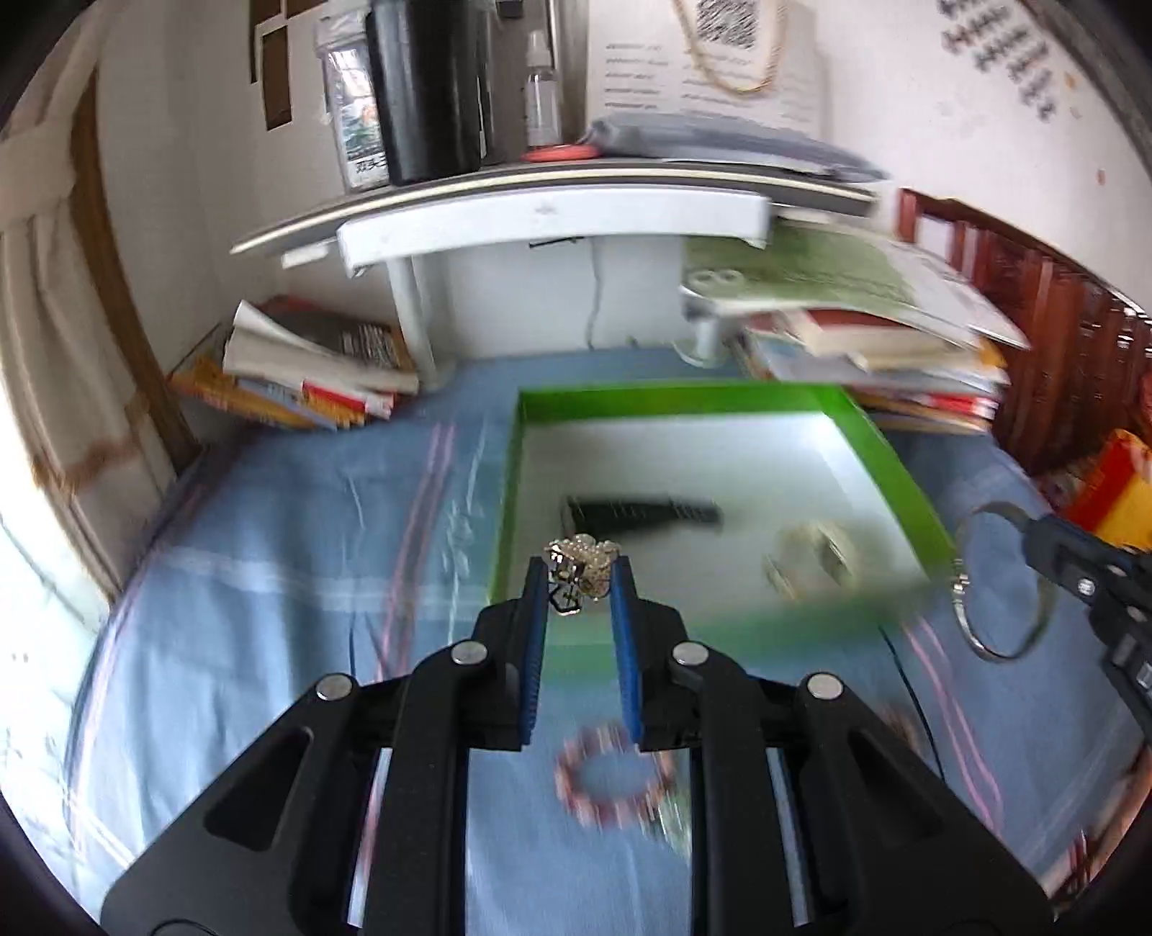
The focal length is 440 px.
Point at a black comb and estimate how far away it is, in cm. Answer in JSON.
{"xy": [639, 513], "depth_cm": 31.0}
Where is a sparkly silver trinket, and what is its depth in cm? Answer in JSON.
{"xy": [583, 560], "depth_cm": 12.1}
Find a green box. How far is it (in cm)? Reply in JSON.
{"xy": [509, 489], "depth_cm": 27.0}
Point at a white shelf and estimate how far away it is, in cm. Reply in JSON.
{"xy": [547, 216], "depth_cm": 21.2}
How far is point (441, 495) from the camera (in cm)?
36.3
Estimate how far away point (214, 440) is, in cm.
42.7
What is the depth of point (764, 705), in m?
0.064
